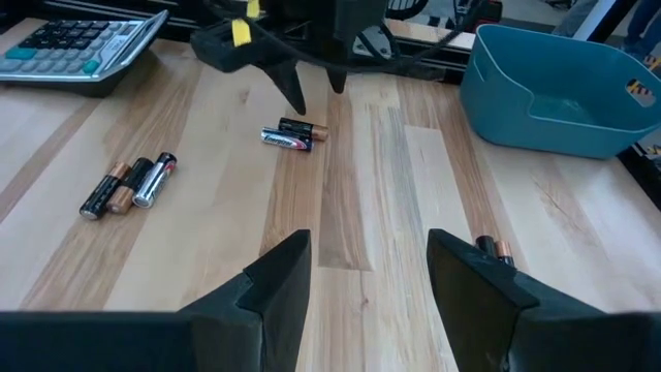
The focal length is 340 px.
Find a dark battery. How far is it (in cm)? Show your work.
Pixel: (313, 130)
Opposite edges: (279, 122), (327, 135)
Size in the image = sqrt((327 - 279)^2 + (135 - 122)^2) = 50 px
Real size: about 4.8 cm
Depth = focal length * real size / size in the image = 340 * 4.8 / 50 = 32.6 cm
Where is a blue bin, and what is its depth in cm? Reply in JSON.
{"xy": [549, 102], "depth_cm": 45.4}
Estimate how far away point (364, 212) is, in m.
0.285
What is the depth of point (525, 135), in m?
0.355
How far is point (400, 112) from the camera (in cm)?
39.1
